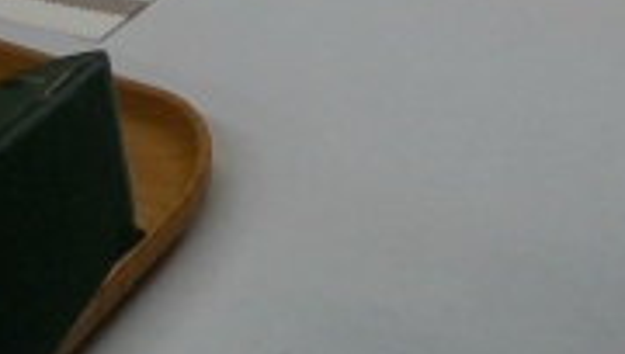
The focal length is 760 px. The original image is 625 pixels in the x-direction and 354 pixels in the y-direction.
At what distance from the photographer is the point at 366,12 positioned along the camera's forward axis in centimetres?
26.1

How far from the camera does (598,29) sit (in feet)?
0.78

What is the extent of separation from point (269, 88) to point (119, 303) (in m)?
0.08

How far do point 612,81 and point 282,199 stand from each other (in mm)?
105

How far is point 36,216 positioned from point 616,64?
0.19 metres

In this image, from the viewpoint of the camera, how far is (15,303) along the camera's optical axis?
0.07 meters

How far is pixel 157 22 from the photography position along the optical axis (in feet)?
0.89

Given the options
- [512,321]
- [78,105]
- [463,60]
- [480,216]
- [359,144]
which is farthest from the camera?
[463,60]

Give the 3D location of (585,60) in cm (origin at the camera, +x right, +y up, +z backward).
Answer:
(8.6, 3.6, -22.5)

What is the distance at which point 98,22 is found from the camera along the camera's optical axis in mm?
275

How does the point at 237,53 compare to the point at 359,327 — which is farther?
the point at 237,53

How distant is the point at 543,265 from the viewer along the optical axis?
0.17 meters

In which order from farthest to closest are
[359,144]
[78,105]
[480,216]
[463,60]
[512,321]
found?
[463,60] > [359,144] > [480,216] > [512,321] > [78,105]

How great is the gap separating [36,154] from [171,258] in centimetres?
11.9

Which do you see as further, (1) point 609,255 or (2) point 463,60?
(2) point 463,60

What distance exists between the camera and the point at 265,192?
0.20 m

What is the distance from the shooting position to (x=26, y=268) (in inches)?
2.95

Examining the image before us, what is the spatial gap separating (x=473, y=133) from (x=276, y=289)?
7.1cm

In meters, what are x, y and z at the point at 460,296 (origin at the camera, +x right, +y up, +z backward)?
(0.034, -0.027, -0.171)

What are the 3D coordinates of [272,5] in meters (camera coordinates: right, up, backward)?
(-0.014, 0.061, -0.270)

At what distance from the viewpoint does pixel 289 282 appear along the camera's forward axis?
0.598ft

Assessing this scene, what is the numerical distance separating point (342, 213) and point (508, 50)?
83 millimetres

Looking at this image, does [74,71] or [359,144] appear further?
[359,144]
